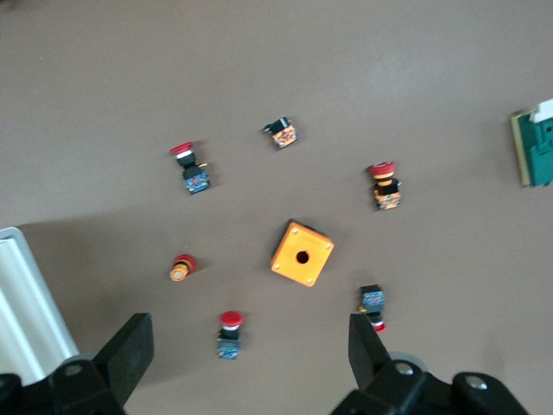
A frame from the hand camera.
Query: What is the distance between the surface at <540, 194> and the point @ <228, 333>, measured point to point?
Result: 59.7 cm.
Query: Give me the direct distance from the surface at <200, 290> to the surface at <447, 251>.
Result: 44.6 cm.
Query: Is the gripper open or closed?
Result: The gripper is open, with its two black fingers spread apart.
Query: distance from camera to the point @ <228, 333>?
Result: 58.2 cm.
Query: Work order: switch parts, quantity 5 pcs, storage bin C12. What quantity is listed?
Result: 5 pcs
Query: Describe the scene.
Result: Several small parts with red, black and blue or orange sections are scattered on a plain grey surface around a yellow box with a dark hole. A pale tray-like object is at the left edge and a green object is at the right edge. Two black gripper fingers reach in from the bottom.
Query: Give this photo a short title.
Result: Scattered parts below a robot gripper
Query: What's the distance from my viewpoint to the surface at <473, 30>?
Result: 52.3 cm.
